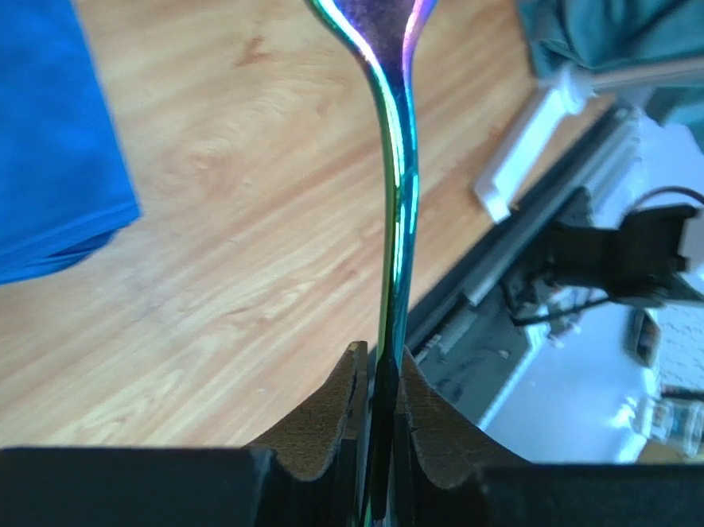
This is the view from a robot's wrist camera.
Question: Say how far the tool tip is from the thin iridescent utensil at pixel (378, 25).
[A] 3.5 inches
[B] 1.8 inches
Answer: [A]

